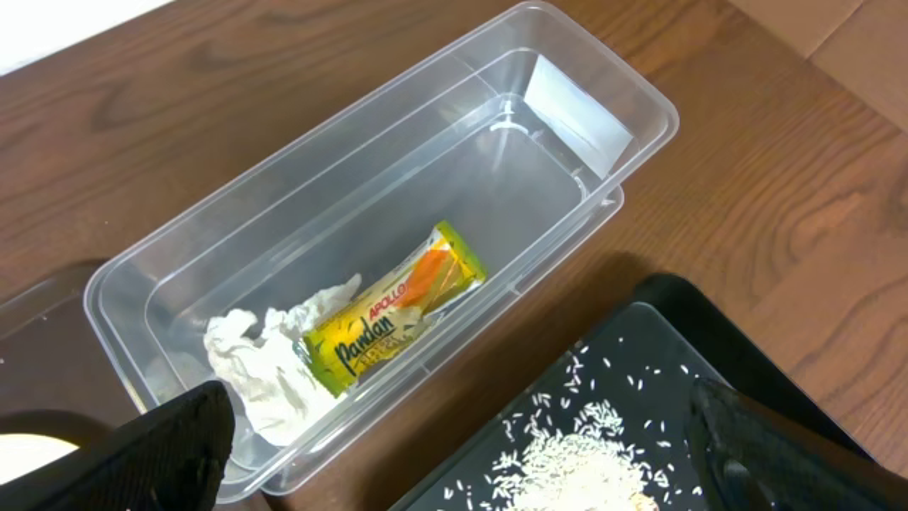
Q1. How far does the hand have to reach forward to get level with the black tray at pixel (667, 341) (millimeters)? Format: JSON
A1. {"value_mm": 198}

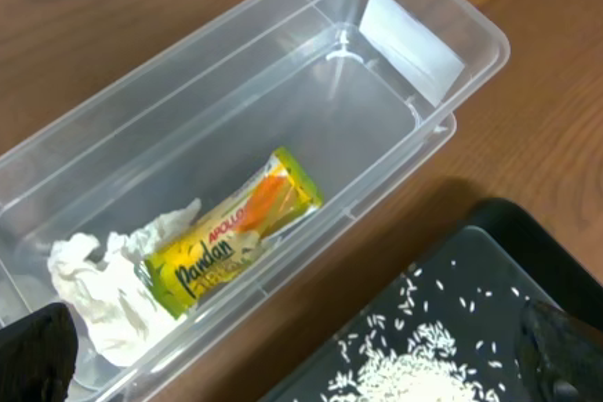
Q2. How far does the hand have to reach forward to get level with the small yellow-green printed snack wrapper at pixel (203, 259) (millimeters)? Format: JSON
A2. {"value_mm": 175}

